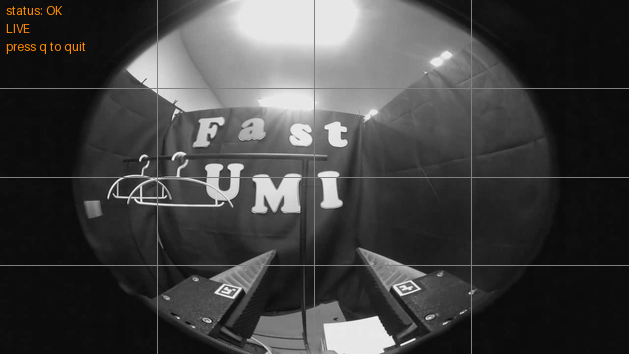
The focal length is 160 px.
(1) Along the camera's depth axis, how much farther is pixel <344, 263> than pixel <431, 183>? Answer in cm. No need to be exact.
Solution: Around 44 cm
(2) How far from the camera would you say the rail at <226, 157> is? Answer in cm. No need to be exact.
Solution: Around 37 cm
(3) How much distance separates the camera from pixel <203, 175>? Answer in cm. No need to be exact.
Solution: Around 99 cm
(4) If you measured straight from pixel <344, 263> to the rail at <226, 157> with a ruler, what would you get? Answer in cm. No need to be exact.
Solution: Around 110 cm
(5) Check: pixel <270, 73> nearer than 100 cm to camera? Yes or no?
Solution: No
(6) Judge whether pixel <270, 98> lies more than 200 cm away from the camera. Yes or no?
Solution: Yes
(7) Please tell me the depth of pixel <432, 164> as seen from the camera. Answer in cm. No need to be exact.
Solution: Around 57 cm
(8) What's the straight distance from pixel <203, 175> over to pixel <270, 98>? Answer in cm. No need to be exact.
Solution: Around 237 cm
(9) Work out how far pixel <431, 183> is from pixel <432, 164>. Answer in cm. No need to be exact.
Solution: Around 10 cm
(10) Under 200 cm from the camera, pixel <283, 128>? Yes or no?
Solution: Yes
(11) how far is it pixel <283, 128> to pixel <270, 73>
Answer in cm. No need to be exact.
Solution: Around 168 cm
